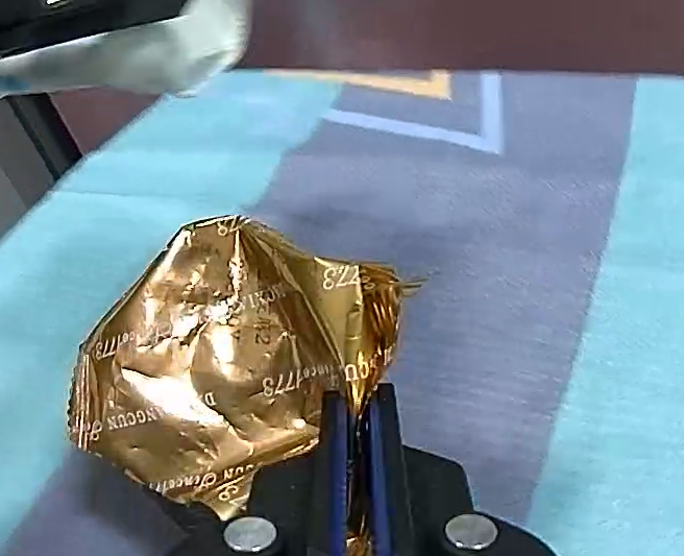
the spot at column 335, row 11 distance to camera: 0.52 metres
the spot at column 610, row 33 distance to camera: 0.47 metres
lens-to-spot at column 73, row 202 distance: 0.35 metres
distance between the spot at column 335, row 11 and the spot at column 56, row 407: 0.42 metres
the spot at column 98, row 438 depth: 0.13 metres
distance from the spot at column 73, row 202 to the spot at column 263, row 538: 0.32 metres
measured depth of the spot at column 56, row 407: 0.23 metres
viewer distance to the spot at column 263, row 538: 0.08 metres
